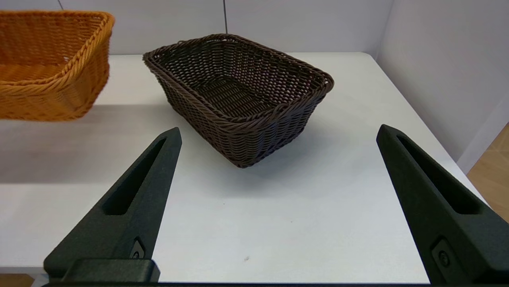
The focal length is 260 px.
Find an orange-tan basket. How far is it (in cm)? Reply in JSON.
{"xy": [52, 67], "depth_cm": 46.8}
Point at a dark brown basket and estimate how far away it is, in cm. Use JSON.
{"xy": [238, 91], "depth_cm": 53.2}
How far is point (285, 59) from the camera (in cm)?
43.3
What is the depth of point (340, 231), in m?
0.30
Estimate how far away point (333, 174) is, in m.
0.37
